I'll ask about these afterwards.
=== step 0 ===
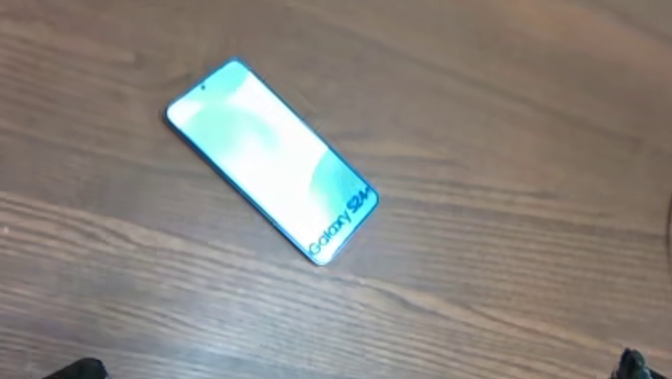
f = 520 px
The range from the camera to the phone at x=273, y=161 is 0.39 m.
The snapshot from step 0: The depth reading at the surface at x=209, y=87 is 0.39 m.
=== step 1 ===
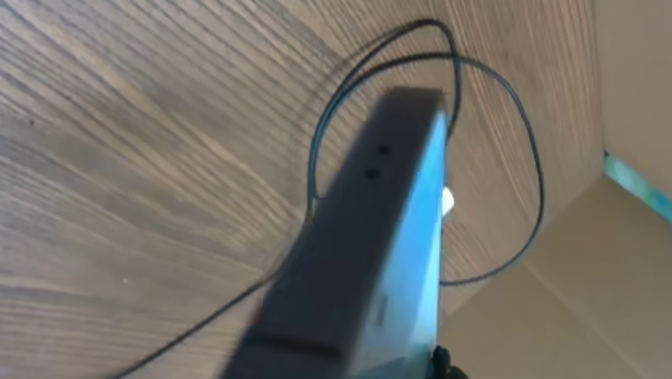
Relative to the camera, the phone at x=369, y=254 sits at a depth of 0.06 m.
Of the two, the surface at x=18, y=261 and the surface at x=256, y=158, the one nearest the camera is the surface at x=18, y=261.
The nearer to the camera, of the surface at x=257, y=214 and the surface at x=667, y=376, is the surface at x=257, y=214.
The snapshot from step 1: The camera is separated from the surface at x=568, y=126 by 0.71 m.
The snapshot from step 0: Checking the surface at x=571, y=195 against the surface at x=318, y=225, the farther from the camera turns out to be the surface at x=571, y=195.
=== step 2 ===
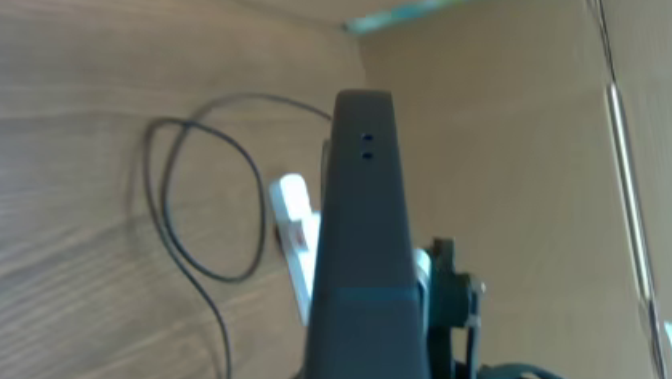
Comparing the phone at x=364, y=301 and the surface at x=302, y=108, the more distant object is the surface at x=302, y=108.
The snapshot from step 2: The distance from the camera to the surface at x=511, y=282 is 0.98 m.
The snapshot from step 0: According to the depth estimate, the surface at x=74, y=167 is 0.35 m from the camera.
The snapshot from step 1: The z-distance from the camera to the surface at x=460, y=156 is 0.61 m.
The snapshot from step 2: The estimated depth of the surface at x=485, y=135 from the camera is 0.96 m.
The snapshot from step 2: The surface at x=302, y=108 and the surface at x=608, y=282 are 0.62 m apart.
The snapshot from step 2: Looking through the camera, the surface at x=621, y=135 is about 0.86 m away.
